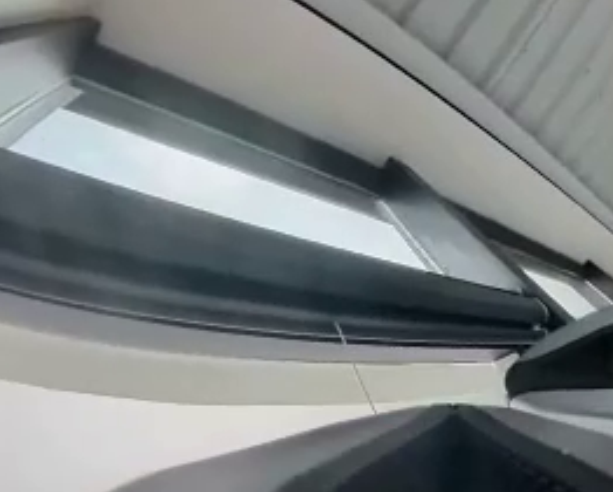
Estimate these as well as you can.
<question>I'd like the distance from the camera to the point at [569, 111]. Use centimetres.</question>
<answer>147.3</answer>
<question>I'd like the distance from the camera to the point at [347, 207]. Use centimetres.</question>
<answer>97.9</answer>
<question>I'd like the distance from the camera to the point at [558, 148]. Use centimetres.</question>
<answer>160.1</answer>
